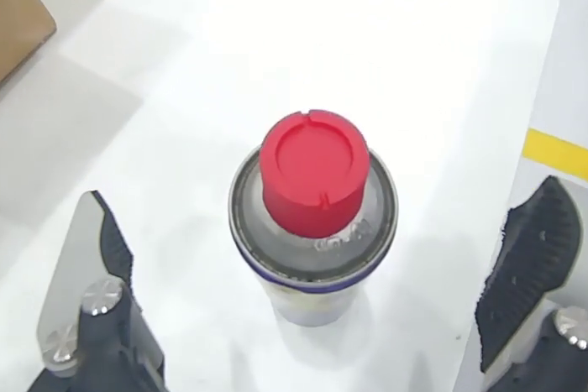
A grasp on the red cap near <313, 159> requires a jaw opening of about 0.029m.
